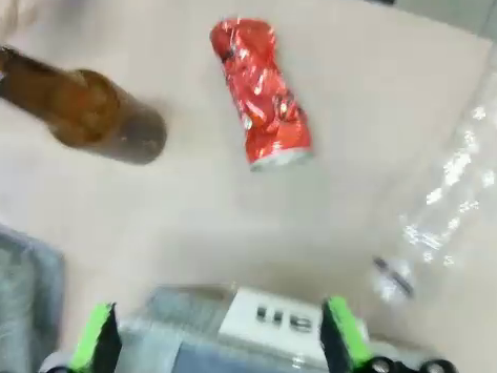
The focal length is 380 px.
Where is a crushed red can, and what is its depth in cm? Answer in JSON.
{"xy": [261, 92], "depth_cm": 27.6}
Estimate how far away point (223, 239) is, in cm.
32.0
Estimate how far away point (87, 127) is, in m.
0.228
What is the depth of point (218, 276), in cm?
31.9
